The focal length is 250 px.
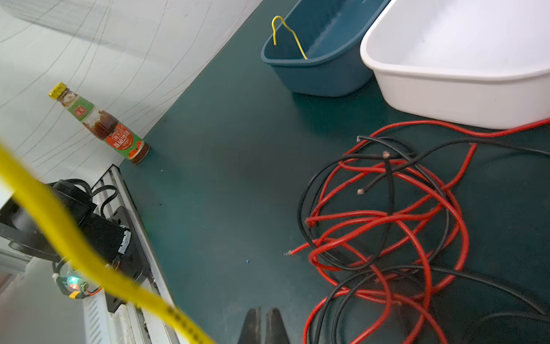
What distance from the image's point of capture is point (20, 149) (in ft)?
1.69

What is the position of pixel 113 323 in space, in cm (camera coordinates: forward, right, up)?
(30.3, -20.7, -18.2)

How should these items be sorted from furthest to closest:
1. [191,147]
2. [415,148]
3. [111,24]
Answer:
[111,24], [191,147], [415,148]

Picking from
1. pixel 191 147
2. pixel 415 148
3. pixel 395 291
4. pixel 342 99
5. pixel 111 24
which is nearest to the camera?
pixel 395 291

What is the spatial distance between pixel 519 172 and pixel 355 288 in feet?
0.46

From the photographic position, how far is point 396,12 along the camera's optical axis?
26.4cm

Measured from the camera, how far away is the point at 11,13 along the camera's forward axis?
1.493 feet

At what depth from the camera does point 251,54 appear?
55.5 cm

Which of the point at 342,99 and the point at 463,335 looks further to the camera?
the point at 342,99

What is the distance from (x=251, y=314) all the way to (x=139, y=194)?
0.46 m

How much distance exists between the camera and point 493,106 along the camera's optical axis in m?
0.19

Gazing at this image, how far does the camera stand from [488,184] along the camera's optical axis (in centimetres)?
19.0

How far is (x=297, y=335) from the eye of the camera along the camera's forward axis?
196 millimetres

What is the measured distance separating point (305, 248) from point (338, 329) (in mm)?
67

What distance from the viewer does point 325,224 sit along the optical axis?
237mm

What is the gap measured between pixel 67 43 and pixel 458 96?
691 mm

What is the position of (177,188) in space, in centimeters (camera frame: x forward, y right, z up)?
(40.9, -16.3, -2.6)

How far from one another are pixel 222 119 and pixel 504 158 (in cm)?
38.5

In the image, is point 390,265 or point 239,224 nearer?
point 390,265

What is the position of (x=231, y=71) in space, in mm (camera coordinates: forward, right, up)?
(558, -97, 209)

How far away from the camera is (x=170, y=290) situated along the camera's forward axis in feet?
0.96

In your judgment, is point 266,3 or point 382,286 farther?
point 266,3

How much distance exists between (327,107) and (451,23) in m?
0.16
